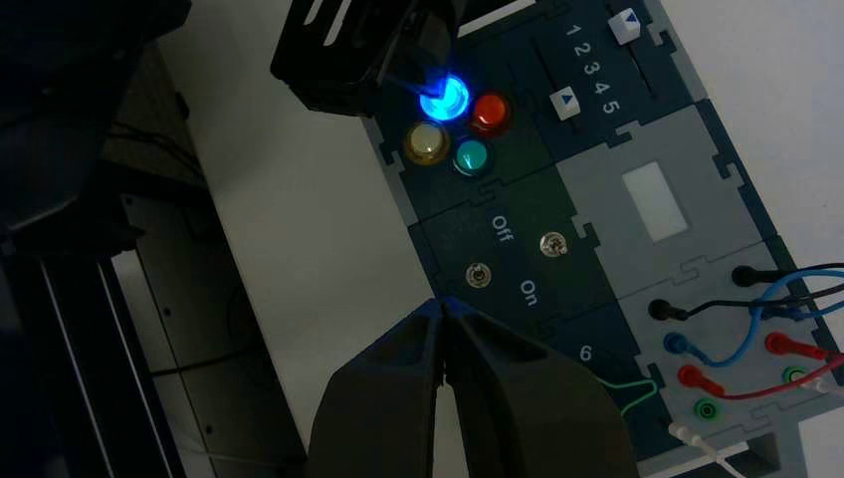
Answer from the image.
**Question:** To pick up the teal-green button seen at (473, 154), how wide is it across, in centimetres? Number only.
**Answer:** 2.2

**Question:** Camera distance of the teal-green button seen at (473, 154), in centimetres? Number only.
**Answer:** 28.0

